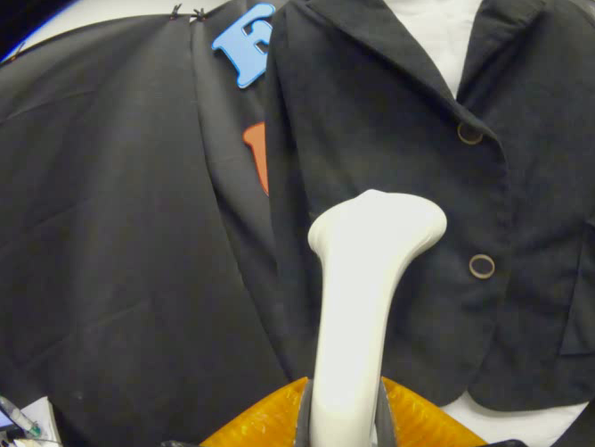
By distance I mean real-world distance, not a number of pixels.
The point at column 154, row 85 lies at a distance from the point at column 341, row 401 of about 39 in.
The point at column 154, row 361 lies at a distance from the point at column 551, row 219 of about 37 in.
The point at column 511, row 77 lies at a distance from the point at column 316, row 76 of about 7 in.
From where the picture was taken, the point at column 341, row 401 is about 4 in away.
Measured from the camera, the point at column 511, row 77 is 6 in away.
